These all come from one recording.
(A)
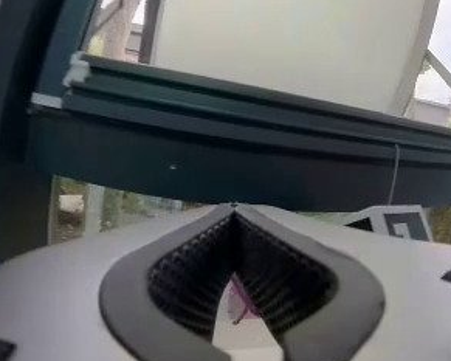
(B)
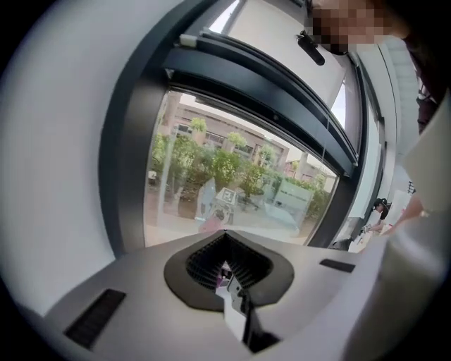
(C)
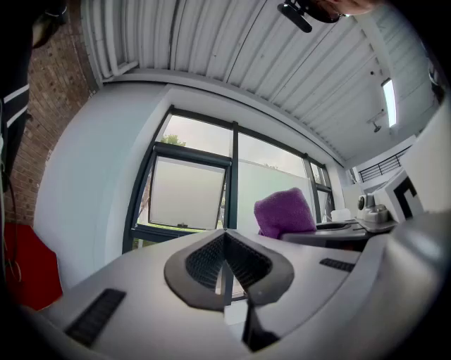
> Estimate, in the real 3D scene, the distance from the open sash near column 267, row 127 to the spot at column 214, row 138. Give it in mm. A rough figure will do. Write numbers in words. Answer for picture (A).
Forty-eight millimetres.
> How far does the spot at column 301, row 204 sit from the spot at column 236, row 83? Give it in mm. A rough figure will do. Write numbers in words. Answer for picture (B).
Five hundred eleven millimetres.
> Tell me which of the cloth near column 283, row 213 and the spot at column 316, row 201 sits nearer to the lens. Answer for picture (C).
The cloth near column 283, row 213.
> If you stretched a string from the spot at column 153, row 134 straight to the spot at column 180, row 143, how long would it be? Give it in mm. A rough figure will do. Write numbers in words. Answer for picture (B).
Seventy-two millimetres.
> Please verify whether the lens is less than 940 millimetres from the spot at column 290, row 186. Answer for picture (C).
No.
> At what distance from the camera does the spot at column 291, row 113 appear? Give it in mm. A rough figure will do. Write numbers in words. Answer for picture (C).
One thousand four hundred twelve millimetres.
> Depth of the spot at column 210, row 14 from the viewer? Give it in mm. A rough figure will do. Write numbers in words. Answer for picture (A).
Four hundred twenty-five millimetres.
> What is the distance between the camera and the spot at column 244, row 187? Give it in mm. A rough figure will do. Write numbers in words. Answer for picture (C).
One thousand two hundred eleven millimetres.
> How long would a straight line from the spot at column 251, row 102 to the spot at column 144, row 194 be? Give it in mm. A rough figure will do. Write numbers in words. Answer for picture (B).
Three hundred twenty-seven millimetres.
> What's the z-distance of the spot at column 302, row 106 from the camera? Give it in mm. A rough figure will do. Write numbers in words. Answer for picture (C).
One thousand two hundred sixty-four millimetres.
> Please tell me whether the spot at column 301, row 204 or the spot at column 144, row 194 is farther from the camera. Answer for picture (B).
The spot at column 301, row 204.
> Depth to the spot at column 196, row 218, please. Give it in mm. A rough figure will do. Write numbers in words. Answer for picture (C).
One thousand one hundred ten millimetres.
